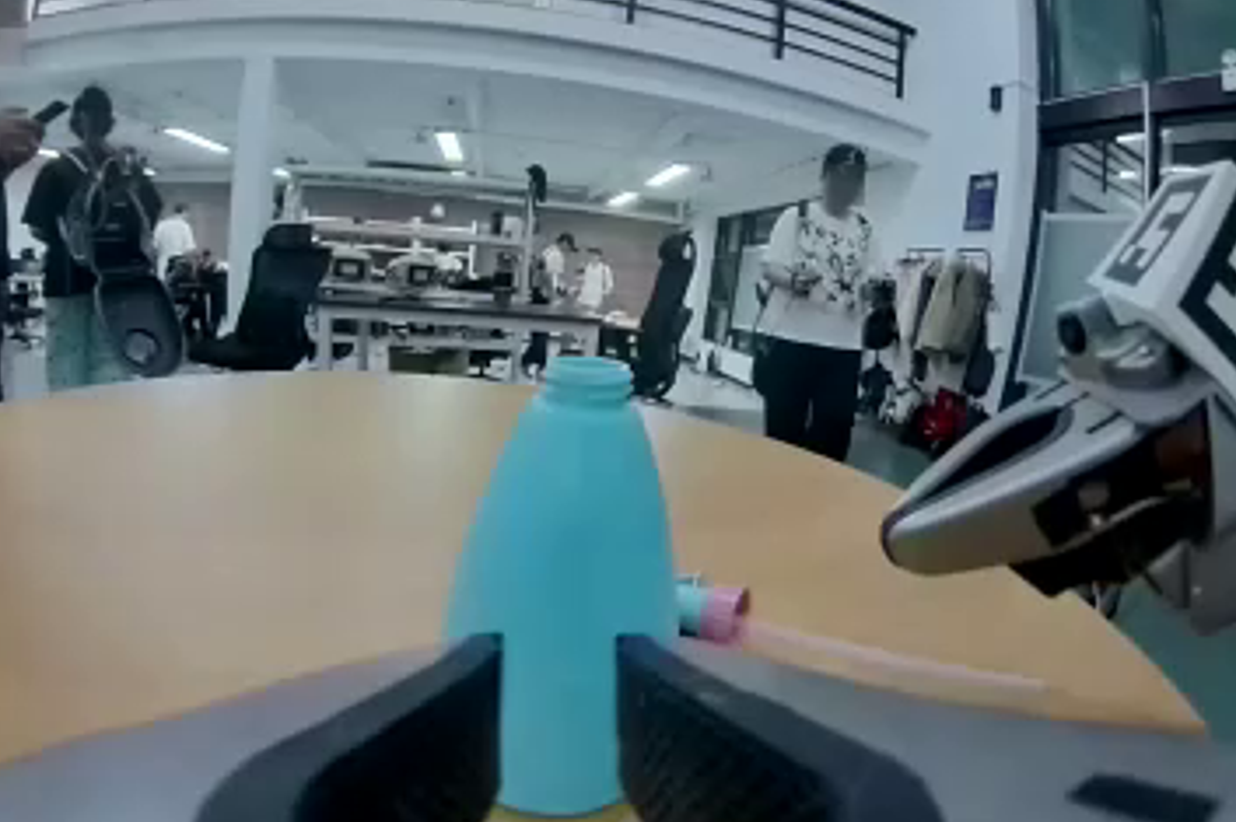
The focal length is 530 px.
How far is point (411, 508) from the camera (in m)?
0.352
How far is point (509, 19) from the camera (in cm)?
326.3
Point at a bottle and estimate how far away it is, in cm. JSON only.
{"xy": [565, 561], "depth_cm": 14.4}
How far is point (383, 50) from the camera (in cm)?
332.6
